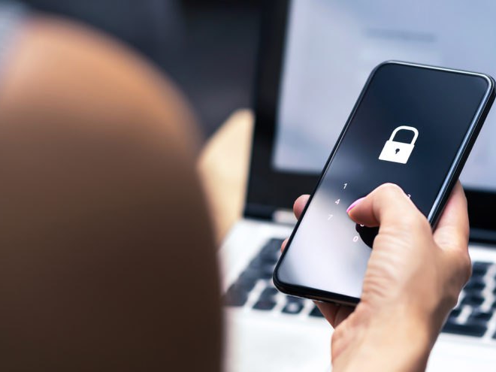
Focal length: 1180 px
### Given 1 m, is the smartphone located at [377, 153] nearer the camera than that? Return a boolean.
True

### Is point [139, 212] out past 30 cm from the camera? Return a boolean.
True

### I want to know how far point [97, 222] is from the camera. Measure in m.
0.381 m

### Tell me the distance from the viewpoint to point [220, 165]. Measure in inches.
38.9 in

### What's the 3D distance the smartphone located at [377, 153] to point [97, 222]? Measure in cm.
31.3 cm

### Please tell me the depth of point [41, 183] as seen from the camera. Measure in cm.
37.8 cm

